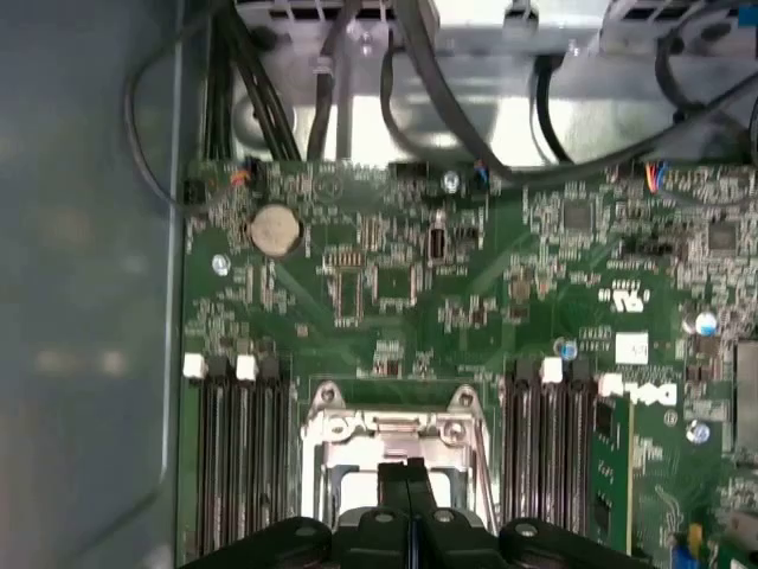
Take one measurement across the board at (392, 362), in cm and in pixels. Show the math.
Physical size ≈ 21.7 cm
Opposite edges: (185, 360), (737, 366)
Apparent size = √((737 - 185)² + (366 - 360)²) = 552 px
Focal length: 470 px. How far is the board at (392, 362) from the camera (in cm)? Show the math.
Distance from the camera = focal length · physical size / apparent size = 470 · 21.7 / 552 = 18.5 cm
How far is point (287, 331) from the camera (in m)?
0.19
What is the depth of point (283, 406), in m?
0.19
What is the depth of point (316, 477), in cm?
18.9
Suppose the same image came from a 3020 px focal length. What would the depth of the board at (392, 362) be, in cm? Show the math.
Distance from the camera = focal length · physical size / apparent size = 3020 · 21.7 / 552 = 118.7 cm
